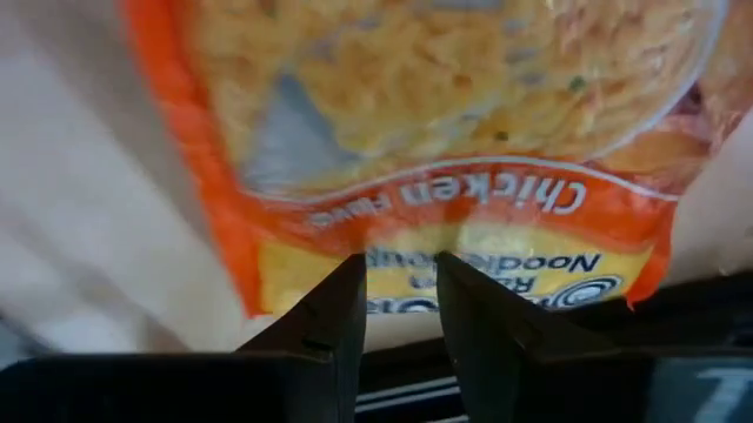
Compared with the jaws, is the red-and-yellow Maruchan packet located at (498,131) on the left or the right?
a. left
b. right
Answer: b.
